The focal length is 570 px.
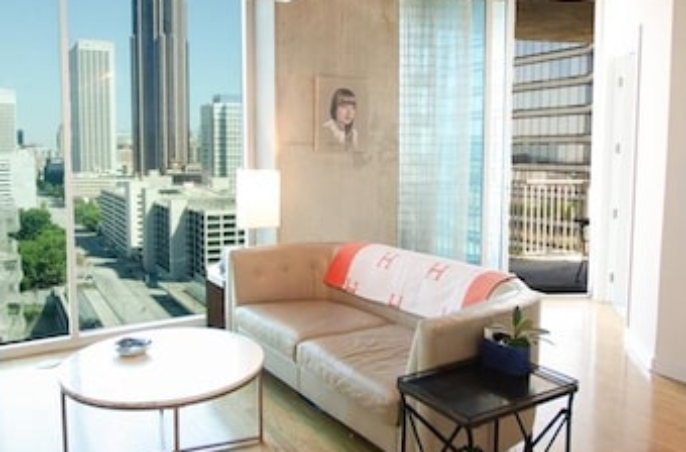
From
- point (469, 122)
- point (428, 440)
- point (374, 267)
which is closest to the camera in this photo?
point (428, 440)

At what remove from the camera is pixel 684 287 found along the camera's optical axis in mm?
3460

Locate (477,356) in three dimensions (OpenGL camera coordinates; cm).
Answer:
(53, -51, -229)

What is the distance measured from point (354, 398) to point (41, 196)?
265 cm

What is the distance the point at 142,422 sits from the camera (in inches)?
117

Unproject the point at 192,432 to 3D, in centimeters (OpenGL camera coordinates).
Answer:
(-74, -100, -285)

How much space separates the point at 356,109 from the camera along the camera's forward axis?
460 cm

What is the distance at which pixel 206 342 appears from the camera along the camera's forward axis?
280cm

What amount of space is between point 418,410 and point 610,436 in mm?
1223

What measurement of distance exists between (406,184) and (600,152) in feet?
6.01

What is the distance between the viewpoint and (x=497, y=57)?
520cm

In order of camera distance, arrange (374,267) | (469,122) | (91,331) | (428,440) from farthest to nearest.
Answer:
(469,122)
(91,331)
(374,267)
(428,440)

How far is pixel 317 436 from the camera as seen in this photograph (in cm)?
284

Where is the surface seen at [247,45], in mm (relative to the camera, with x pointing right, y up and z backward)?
(-766, 1446, -4454)

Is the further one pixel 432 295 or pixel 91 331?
pixel 91 331

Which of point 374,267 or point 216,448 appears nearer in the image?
point 216,448

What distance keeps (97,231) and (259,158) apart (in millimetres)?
1328

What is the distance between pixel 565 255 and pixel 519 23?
280 centimetres

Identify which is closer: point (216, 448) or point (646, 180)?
point (216, 448)

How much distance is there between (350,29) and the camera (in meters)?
4.52

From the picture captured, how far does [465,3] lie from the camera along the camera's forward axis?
4.87m

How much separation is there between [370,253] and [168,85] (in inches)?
79.8

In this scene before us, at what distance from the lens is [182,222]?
4509 millimetres
